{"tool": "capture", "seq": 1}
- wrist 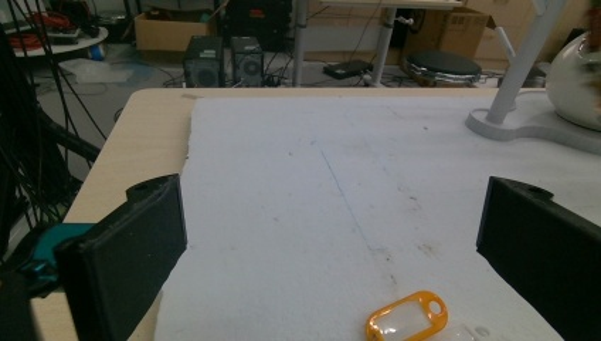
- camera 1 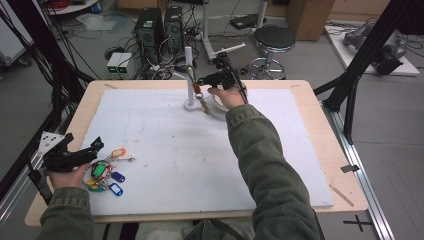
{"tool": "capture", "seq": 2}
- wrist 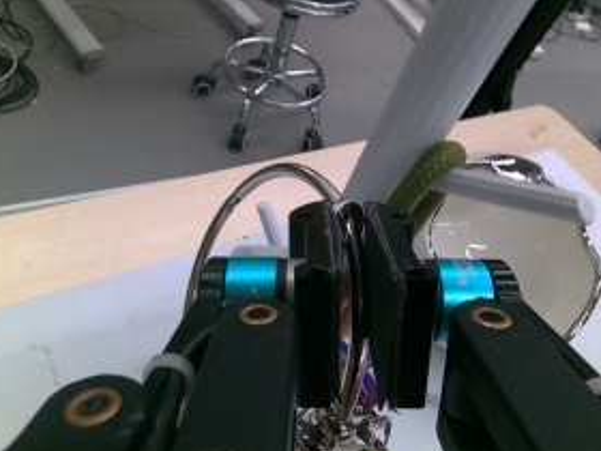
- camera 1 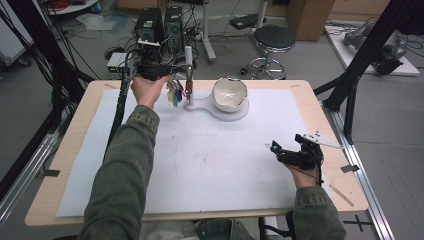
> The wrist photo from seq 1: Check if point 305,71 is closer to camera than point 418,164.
No
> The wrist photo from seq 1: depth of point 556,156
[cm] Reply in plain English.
Point 556,156 sits 34.8 cm from the camera.
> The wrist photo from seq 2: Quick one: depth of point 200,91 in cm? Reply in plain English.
The distance between the camera and point 200,91 comes out to 140.3 cm.
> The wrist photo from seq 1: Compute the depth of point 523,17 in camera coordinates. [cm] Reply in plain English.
Relative to the camera, point 523,17 sits at a depth of 246.4 cm.
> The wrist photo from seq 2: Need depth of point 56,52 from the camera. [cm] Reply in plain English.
The camera sees point 56,52 at a depth of 136.8 cm.
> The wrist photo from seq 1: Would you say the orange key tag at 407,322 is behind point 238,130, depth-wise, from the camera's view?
No
